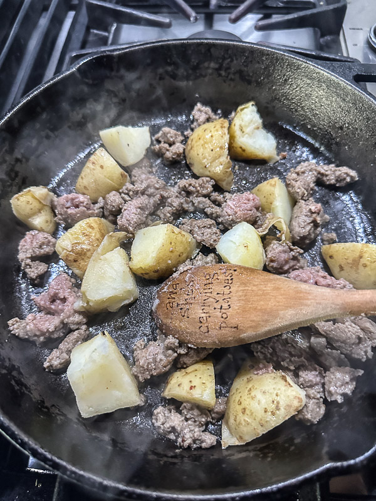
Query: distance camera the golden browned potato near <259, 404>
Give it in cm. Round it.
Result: 26
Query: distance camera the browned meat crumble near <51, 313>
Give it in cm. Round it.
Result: 31
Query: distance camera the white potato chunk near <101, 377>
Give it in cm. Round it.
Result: 27
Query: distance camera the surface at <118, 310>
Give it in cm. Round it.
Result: 32
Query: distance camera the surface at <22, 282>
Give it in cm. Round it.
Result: 33
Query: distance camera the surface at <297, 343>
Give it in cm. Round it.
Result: 29
